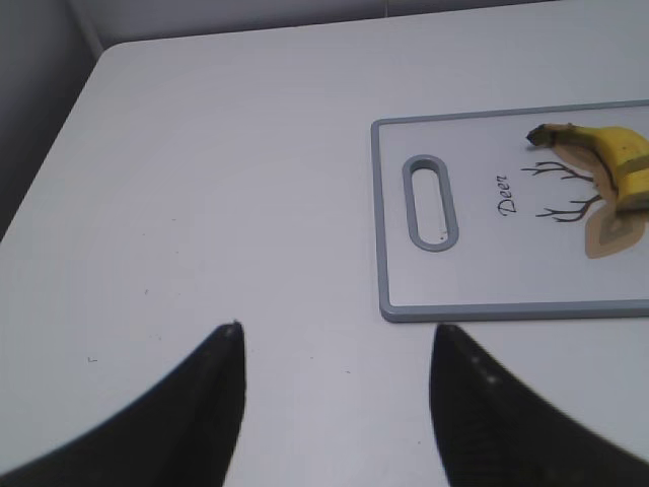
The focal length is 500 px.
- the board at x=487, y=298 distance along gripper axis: 9 in.
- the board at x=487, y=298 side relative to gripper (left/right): Right.
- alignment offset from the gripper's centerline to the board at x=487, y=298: Right 4 in, down 4 in.
